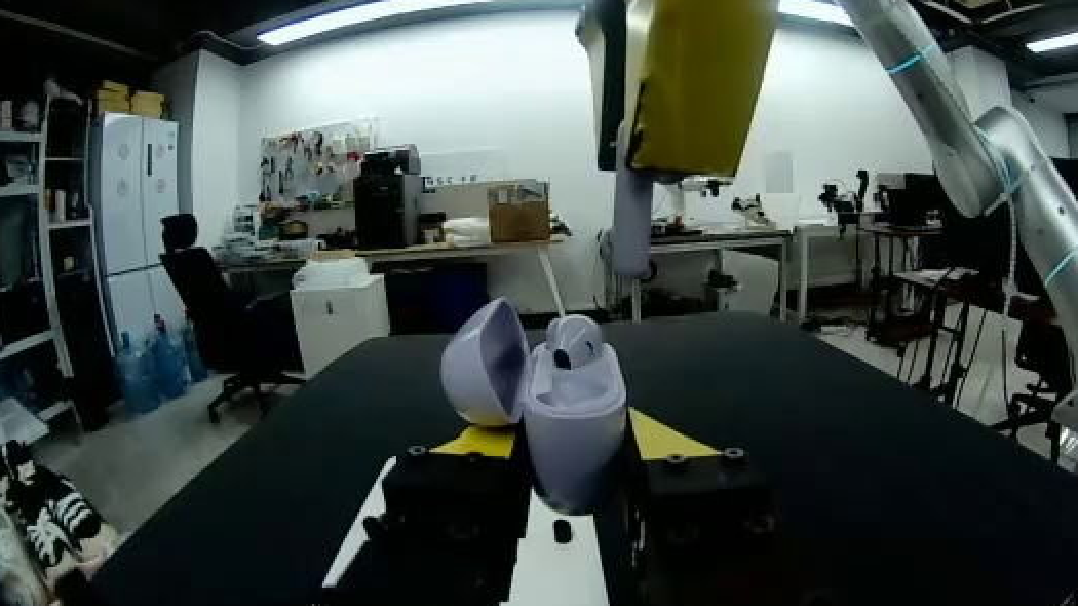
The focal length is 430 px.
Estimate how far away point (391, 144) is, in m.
2.937
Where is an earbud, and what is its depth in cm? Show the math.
Pixel: (573, 337)
Endpoints: (550, 348), (601, 333)
Size in the image = √((601 - 550)² + (348 - 333)²) = 53 px
Real size ≈ 1.4 cm
Distance = focal length · real size / size in the image = 430 · 1.4 / 53 = 11.4 cm
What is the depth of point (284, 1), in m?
2.394
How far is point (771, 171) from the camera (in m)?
2.870
